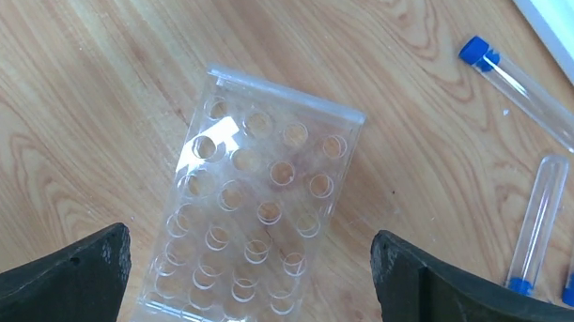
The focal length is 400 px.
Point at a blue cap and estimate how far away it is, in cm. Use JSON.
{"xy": [478, 50], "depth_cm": 20.1}
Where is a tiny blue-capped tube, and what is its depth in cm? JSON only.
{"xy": [528, 95], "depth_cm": 20.9}
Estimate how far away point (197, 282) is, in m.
0.221
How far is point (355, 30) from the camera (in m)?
0.212
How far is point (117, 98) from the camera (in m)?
0.217
